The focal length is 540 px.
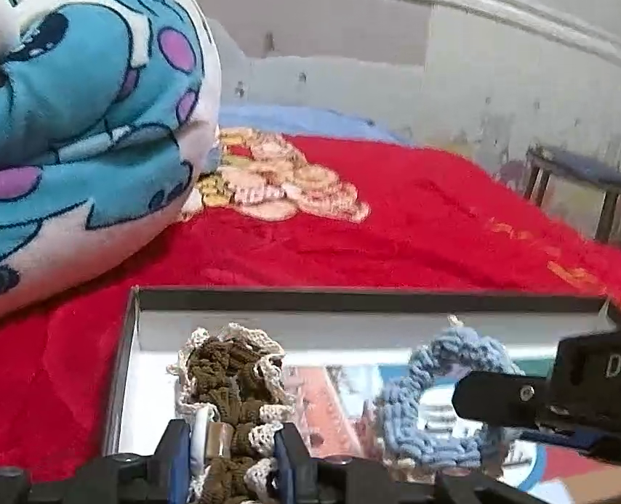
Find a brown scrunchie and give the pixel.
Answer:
(227, 416)

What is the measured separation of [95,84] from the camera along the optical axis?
0.992 feet

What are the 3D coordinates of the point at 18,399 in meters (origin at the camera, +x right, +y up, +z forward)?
(-0.143, -0.072, 0.231)

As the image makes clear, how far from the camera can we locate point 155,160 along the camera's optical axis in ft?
1.109

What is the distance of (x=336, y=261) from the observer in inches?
16.46

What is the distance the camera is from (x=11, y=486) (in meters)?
0.076

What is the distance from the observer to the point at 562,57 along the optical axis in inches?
60.86

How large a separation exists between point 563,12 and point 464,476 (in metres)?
1.800

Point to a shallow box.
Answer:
(133, 351)

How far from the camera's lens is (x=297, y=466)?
0.103 m

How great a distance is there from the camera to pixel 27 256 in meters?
0.278

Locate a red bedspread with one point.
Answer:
(420,234)

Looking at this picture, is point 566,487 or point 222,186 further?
point 222,186

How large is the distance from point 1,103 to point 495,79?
4.755 feet

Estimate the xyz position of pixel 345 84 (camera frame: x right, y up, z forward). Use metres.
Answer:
(0.092, 0.405, 1.268)

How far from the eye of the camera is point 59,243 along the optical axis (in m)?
0.292

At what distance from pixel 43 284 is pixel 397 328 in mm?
210

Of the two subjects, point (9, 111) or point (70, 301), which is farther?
point (70, 301)

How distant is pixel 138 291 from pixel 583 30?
181.1 centimetres

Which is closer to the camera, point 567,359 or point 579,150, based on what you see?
point 567,359
